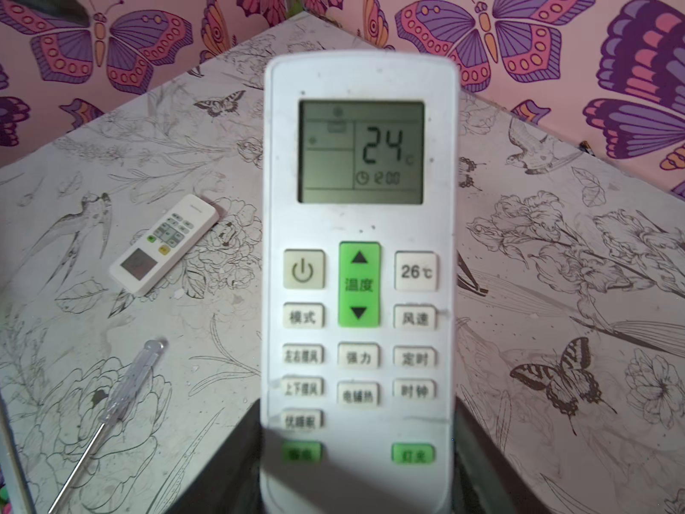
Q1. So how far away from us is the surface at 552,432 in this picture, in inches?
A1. 10.1

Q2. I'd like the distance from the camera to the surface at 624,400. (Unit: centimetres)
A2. 26.2

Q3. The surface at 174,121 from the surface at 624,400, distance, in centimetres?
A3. 68.7

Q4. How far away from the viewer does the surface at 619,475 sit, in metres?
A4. 0.239

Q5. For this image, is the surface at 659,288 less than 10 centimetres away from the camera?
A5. No.

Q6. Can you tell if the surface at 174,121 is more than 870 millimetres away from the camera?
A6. No.

